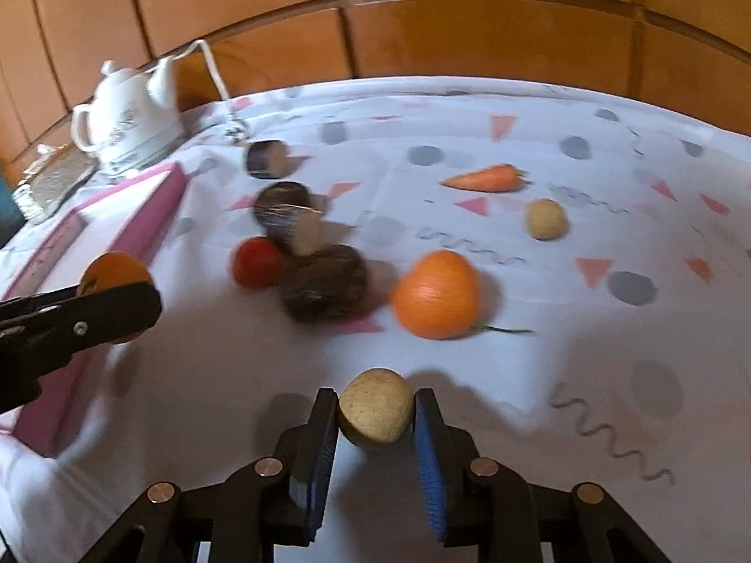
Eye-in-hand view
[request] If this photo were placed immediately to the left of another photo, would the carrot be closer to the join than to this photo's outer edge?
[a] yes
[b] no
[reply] [a]
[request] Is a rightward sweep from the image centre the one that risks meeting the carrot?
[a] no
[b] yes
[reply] [b]
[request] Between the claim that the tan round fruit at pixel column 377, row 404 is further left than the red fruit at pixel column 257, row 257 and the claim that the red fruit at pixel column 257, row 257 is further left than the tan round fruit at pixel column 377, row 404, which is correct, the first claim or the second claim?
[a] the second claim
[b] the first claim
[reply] [a]
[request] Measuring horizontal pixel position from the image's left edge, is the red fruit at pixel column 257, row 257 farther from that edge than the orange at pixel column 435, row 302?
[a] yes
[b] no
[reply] [b]
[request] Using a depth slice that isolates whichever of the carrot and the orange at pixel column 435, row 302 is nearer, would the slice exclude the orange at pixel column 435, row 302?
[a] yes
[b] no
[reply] [b]
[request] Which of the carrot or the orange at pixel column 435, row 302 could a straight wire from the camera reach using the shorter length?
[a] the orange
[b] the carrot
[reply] [a]
